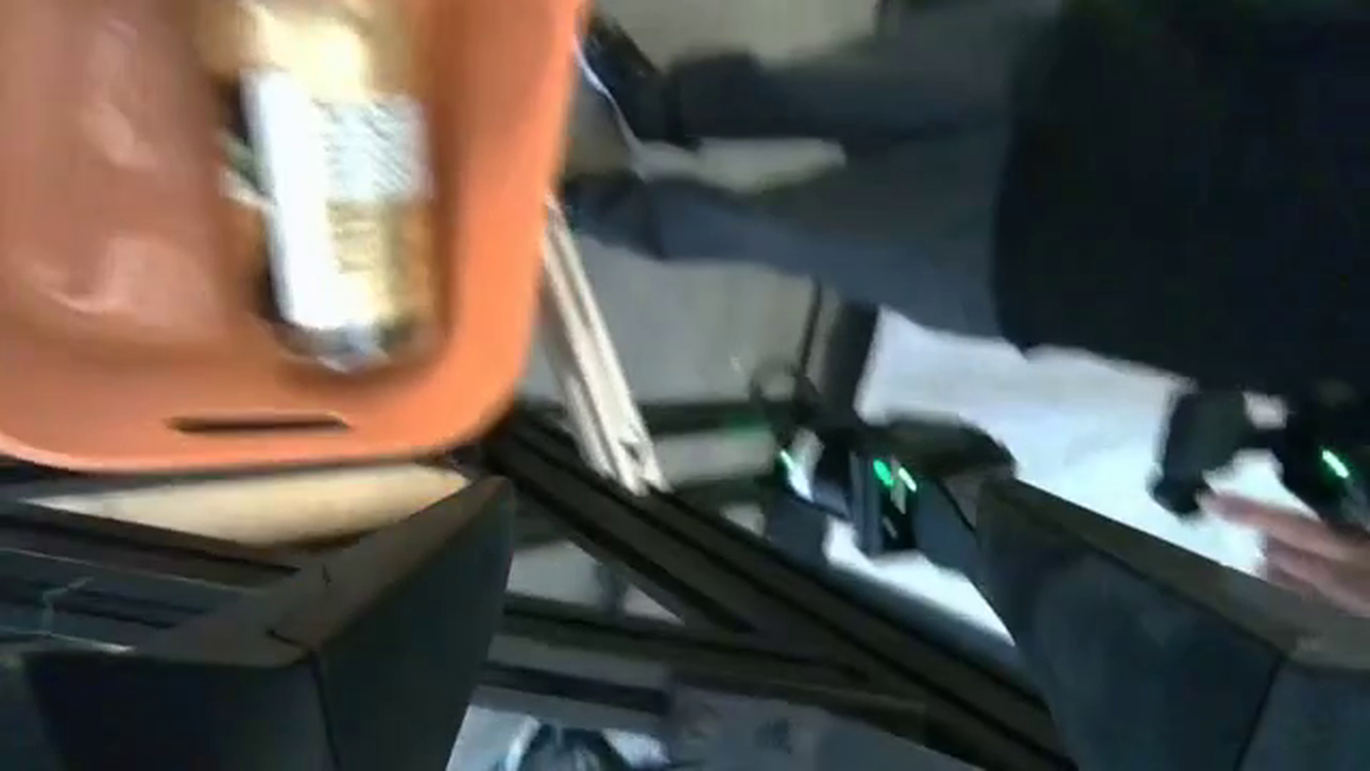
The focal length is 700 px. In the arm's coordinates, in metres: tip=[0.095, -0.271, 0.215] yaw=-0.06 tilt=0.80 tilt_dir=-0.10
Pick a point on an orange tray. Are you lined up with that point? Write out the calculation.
Orange tray: at (129, 322)
Where the gripper would land if lowered vertically: (338, 317)
Error right in the image ≈ -0.049 m
Error up in the image ≈ 0.002 m
Image right, in the arm's axes = (cos(yaw), sin(yaw)) = (cos(-0.06), sin(-0.06)) = (0.998, -0.060)
Image up, in the arm's axes = (-sin(yaw), cos(yaw)) = (0.060, 0.998)
Move = error right × image right + error up × image up = -0.049 × (0.998, -0.060) + 0.002 × (0.060, 0.998) = (-0.049, 0.005) m
New position = tip + move = (0.095, -0.271) + (-0.049, 0.005) = (0.046, -0.266) m
Length of the move = √((-0.049)² + 0.005²) = 0.049 m
Lined up (within 0.02 m)? 0.049 ≥ 0.02, so no
